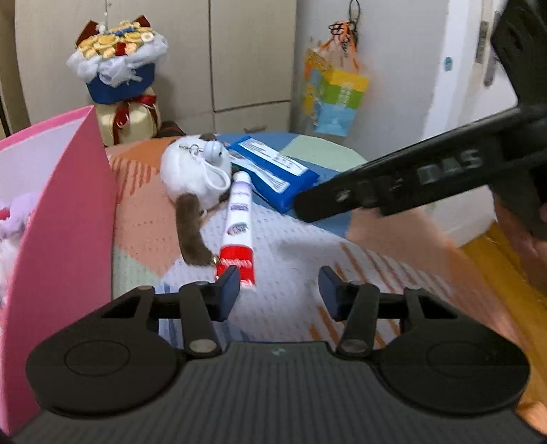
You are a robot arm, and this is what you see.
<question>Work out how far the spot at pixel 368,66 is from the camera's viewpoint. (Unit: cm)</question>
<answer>58.6</answer>
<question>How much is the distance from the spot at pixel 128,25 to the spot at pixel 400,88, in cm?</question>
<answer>71.6</answer>
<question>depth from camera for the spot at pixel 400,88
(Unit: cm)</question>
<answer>52.0</answer>
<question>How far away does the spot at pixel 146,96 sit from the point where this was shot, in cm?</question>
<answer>57.9</answer>
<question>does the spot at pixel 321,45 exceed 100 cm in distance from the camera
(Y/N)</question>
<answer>N</answer>
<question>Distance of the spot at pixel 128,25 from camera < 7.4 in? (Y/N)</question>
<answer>N</answer>
